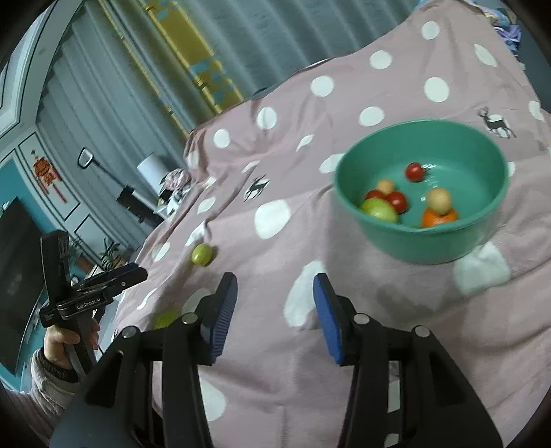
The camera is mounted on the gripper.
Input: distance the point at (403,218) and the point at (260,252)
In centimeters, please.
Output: 20.9cm
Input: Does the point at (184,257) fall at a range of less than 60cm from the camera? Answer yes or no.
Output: yes
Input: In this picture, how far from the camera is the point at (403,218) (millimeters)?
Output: 225mm
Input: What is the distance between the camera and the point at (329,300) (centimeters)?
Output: 8.9cm
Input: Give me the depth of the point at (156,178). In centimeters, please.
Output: 118.7cm
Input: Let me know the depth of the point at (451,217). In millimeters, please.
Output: 148mm
